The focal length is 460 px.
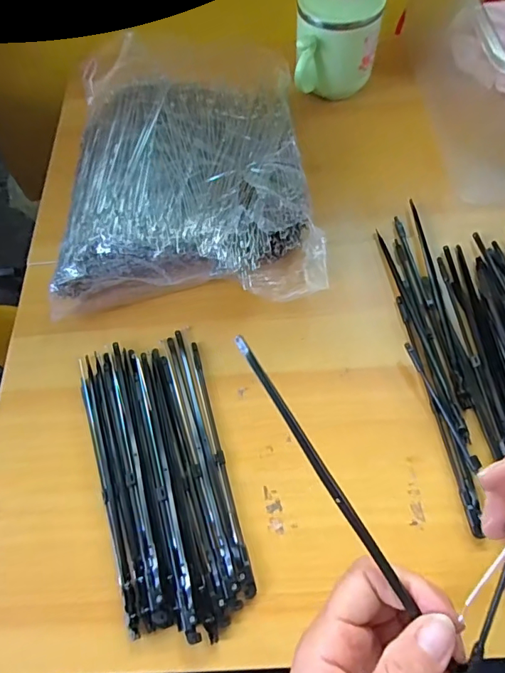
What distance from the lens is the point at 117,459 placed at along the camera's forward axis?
316mm

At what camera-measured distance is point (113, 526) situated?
0.300m

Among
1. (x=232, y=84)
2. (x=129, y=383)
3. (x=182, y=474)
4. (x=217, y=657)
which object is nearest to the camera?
(x=217, y=657)

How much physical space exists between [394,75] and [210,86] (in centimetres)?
20.9

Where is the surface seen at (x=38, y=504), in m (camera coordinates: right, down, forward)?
(-0.143, 0.112, 0.310)

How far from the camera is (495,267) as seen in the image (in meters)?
0.370

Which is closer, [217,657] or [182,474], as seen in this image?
[217,657]

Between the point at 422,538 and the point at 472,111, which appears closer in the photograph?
the point at 422,538

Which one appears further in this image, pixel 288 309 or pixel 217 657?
pixel 288 309

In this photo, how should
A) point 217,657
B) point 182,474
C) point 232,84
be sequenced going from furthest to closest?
1. point 232,84
2. point 182,474
3. point 217,657

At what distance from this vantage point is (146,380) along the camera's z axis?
0.344 metres

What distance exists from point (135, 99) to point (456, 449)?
1.230ft

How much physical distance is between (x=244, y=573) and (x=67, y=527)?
0.391 ft

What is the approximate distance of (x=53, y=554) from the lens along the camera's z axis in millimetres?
295

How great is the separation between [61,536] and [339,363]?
8.79 inches

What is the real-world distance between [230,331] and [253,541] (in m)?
0.153

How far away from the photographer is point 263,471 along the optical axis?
1.035 ft

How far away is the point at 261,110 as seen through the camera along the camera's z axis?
40.6 centimetres

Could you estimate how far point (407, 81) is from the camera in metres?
0.484

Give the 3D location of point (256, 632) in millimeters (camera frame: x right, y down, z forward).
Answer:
(2, 175, 273)

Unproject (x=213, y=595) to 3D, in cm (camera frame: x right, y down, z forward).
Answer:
(-2.4, 15.5, 27.8)

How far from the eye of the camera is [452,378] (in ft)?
1.094

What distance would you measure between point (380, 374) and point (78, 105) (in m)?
0.416
